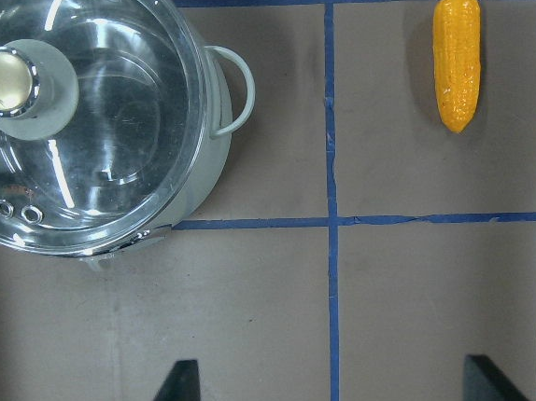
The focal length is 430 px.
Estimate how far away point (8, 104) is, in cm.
27.5
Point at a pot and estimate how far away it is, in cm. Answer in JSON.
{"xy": [211, 164], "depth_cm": 37.9}
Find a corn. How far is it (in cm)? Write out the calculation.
Location: (457, 62)
Edges: (433, 62), (480, 62)
Apparent size = 480 - 433 = 47 px
True size ≈ 4.5 cm
Depth = focal length × true size / apparent size = 430 × 4.5 / 47 = 41.2 cm
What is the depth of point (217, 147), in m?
0.38
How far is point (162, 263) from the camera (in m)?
0.48
